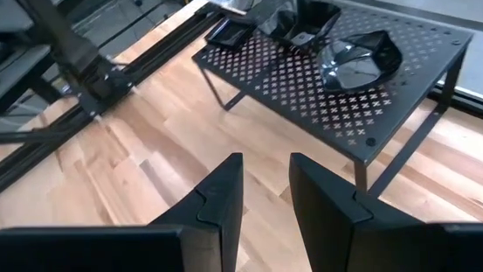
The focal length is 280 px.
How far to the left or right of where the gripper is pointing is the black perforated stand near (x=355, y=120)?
Estimate: 11 centimeters to the right.
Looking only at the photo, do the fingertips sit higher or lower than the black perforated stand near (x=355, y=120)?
The fingertips are lower in the photo.
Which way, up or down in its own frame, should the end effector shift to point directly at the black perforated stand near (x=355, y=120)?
Shift down.
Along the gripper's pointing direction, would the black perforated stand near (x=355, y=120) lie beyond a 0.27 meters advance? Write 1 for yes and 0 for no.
0
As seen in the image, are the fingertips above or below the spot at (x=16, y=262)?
In the image, the fingertips are above the spot at (x=16, y=262).
